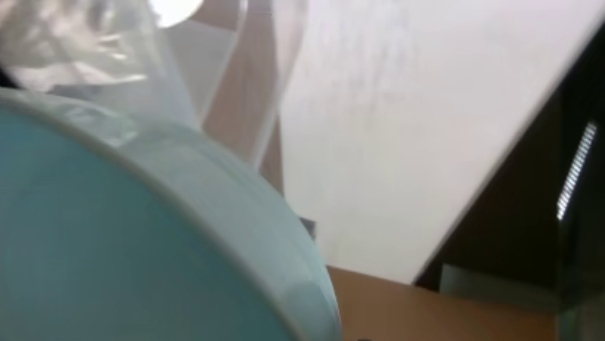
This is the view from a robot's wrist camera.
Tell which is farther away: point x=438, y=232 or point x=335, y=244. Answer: point x=335, y=244
